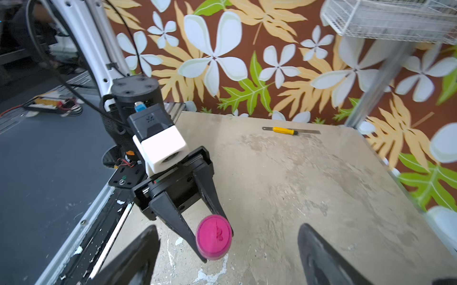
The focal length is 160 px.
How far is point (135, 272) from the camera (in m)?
0.074
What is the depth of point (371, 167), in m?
0.505
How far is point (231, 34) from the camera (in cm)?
52.7
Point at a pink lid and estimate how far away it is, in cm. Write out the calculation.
Pixel: (213, 236)
Opposite edges: (196, 237), (231, 237)
Size in the image = 231 − 196 = 35 px
Real size ≈ 3.2 cm
Distance = focal length × real size / size in the image = 160 × 3.2 / 35 = 14.6 cm
